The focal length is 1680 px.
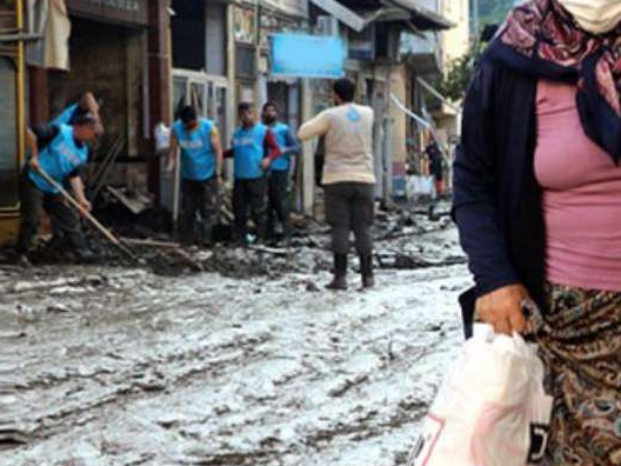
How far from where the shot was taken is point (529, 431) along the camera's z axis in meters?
3.86

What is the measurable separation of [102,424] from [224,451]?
2.65ft

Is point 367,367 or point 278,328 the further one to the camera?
point 278,328

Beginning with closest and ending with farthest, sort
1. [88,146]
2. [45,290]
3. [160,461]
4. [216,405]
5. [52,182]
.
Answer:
[160,461] < [216,405] < [45,290] < [52,182] < [88,146]

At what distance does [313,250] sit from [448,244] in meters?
2.58

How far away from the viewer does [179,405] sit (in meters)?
8.18

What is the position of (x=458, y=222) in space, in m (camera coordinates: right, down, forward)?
(0.36, -0.02, 4.10)

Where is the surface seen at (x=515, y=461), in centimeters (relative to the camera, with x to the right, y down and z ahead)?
(47, 53, 383)

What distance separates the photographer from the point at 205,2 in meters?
25.5

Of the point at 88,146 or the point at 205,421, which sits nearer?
the point at 205,421

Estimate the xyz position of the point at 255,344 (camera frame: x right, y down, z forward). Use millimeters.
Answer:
(-344, 703, 10670)

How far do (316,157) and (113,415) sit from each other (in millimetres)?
7601

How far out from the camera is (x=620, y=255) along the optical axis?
3891 mm

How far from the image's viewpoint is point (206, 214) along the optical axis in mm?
20406

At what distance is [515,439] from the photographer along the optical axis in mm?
3823

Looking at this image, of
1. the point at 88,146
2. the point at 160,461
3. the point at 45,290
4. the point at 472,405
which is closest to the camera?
the point at 472,405

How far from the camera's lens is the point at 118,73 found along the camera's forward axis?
21.9 meters

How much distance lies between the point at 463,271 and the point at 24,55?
4934 mm

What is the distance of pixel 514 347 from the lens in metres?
3.82

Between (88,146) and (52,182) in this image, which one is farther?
(88,146)

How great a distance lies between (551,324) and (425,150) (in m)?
41.9

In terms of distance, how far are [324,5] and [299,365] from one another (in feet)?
72.4

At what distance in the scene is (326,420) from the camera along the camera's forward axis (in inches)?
307
